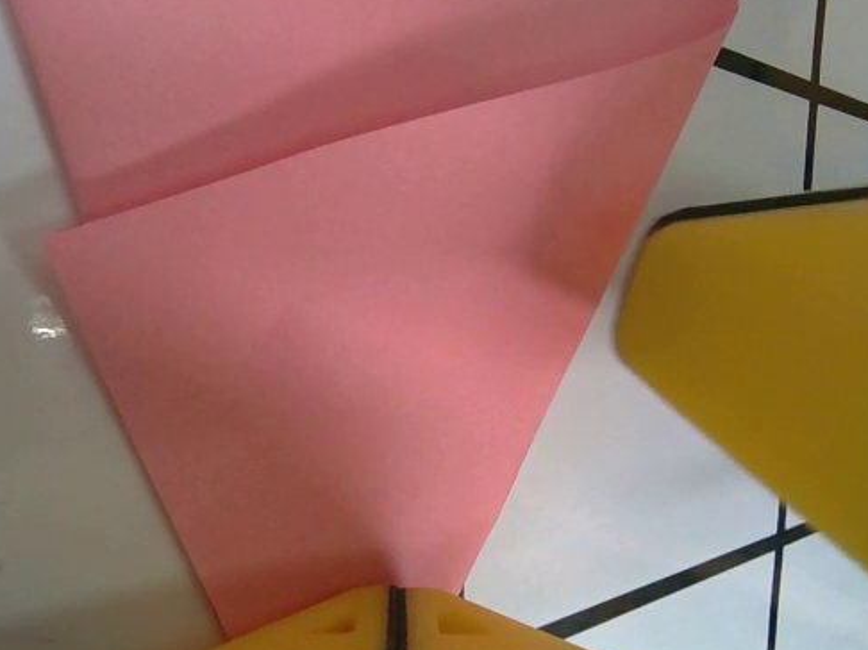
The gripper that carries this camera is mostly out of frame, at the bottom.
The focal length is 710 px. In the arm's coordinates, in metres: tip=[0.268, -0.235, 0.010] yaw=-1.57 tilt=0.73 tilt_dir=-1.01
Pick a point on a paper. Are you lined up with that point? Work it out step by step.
Paper: at (365, 154)
Where the gripper would land if it went straight down: (383, 611)
Offset right in the image ≈ -0.003 m
Offset up in the image ≈ 0.061 m
Image right, in the arm's axes = (cos(yaw), sin(yaw)) = (cos(-1.57), sin(-1.57)) = (0.001, -1.000)
Image up, in the arm's axes = (-sin(yaw), cos(yaw)) = (1.000, 0.001)
Move = offset right · image right + offset up · image up = -0.003 · (0.001, -1.000) + 0.061 · (1.000, 0.001) = (0.061, 0.003) m
New position = tip + move = (0.268, -0.235) + (0.061, 0.003) = (0.329, -0.232) m
Distance to move = √(0.061² + 0.003²) = 0.061 m
Lined up (within 0.02 m)? 0.061 ≥ 0.02, so no
